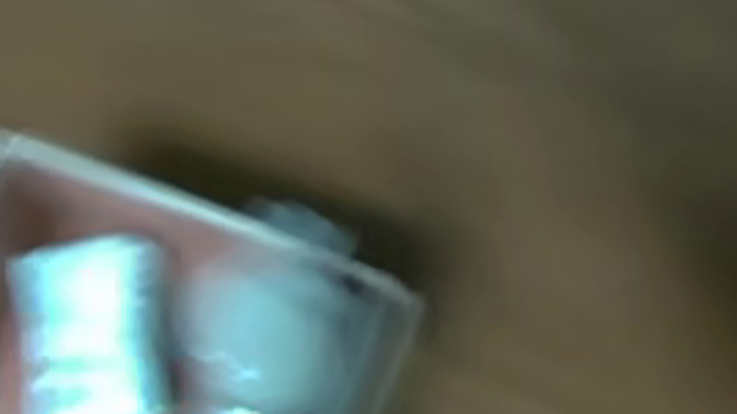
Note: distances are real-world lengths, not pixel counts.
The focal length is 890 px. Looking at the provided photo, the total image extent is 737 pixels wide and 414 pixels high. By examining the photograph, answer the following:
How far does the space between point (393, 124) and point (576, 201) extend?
107 mm

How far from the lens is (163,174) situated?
487 millimetres

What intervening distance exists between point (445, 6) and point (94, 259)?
23.2 cm

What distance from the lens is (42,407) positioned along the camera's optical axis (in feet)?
1.37

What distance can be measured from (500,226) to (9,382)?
25.3 centimetres

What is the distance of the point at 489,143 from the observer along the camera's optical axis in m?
0.47

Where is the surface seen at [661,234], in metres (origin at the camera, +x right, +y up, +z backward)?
(0.152, -0.014, -0.445)

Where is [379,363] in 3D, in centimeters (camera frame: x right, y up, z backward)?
(0.7, -7.6, -43.4)

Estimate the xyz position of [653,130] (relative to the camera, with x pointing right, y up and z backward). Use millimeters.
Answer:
(154, 42, -466)

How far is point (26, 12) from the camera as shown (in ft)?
1.75

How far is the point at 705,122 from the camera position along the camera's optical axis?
0.47 meters

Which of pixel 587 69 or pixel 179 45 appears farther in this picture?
pixel 179 45

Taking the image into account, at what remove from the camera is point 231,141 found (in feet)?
1.61

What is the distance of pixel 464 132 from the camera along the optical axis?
1.568ft

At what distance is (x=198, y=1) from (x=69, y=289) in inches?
7.36

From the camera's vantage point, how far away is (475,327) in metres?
0.44

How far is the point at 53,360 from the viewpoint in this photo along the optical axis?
42.1 centimetres

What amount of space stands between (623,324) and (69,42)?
341mm

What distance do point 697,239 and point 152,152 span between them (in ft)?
0.96
